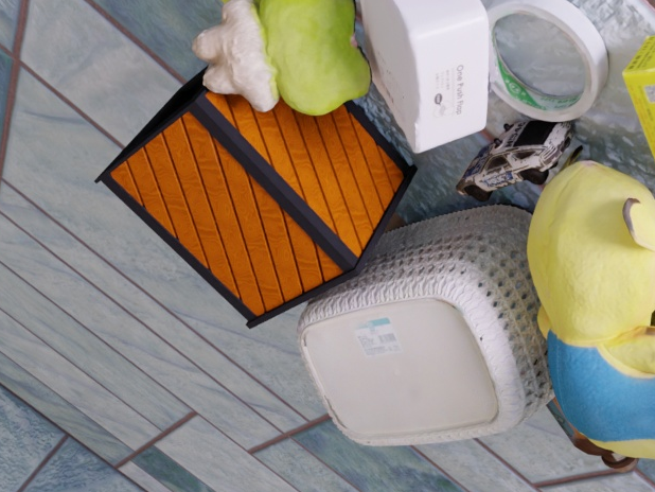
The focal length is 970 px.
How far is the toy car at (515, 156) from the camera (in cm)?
71.6
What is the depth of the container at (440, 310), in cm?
83.0
